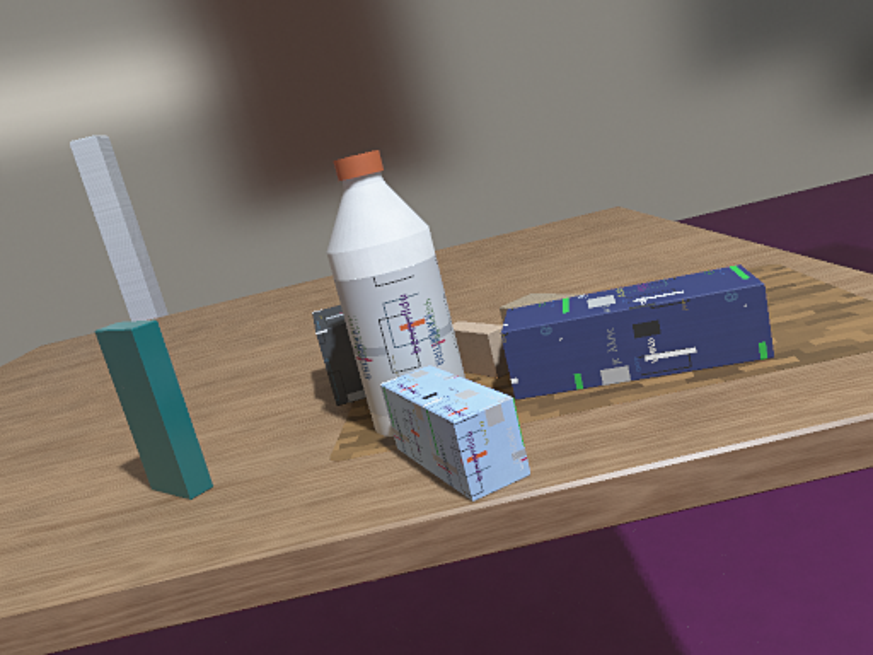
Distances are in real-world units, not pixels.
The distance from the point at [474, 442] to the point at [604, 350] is 0.15 metres.
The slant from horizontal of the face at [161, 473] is 90°.
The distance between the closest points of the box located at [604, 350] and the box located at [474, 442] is 0.05 metres.
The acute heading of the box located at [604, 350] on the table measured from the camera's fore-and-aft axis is 77°.
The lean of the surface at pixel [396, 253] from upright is 0°.
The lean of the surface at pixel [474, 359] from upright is 0°.
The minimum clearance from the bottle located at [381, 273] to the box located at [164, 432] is 0.11 metres.
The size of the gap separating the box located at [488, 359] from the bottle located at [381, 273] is 0.04 metres.
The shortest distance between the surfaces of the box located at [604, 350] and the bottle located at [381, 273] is 0.03 metres.
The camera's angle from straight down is 77°.
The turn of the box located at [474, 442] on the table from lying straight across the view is 64°.
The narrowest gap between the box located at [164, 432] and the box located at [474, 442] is 0.12 metres.
